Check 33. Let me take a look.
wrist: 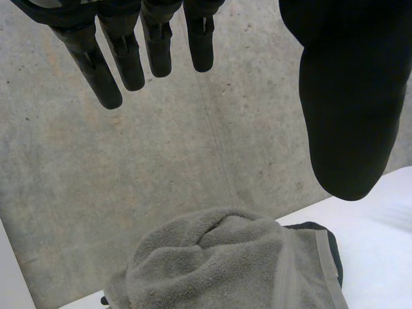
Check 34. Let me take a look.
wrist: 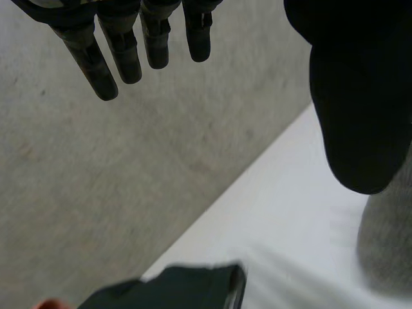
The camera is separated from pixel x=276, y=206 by 0.45 metres.
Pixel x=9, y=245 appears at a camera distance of 0.56 metres.
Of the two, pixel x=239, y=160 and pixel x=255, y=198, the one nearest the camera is pixel x=255, y=198.
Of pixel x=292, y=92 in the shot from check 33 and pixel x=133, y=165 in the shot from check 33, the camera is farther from pixel x=292, y=92 in the shot from check 33.
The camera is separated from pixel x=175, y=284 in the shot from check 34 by 0.38 metres.
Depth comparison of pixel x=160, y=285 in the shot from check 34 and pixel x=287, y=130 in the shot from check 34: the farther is pixel x=287, y=130 in the shot from check 34.
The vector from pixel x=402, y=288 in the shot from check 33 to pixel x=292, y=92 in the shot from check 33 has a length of 0.56 metres.
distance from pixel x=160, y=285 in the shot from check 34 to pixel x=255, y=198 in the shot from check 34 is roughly 0.26 metres
